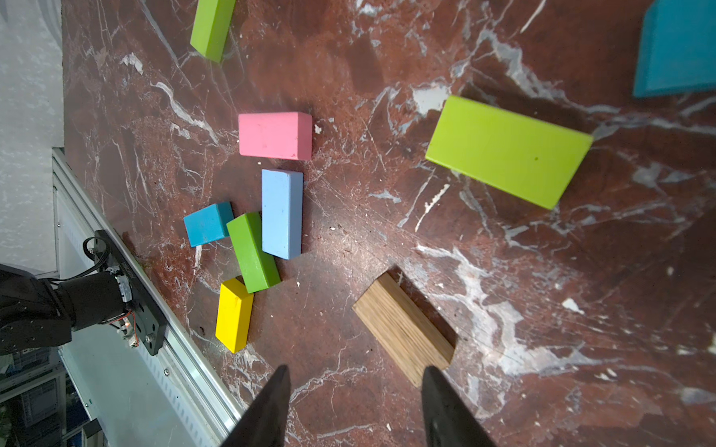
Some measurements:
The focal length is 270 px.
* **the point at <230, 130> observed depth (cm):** 23.4
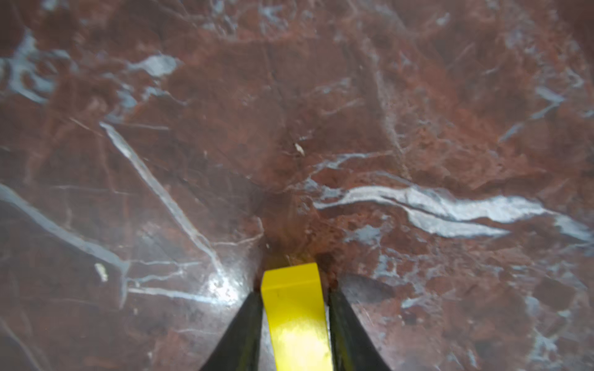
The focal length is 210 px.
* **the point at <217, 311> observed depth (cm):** 10.0
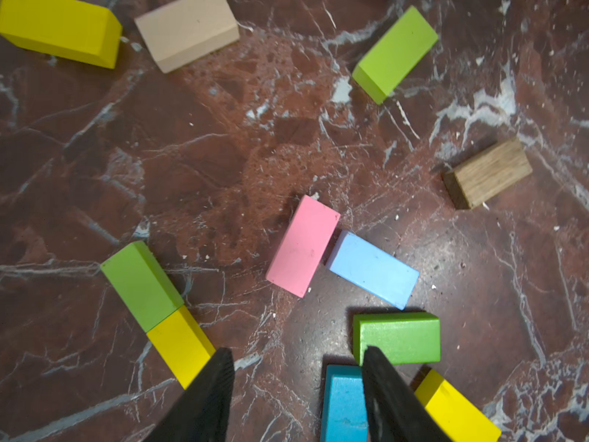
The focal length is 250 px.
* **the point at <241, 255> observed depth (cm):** 17.9
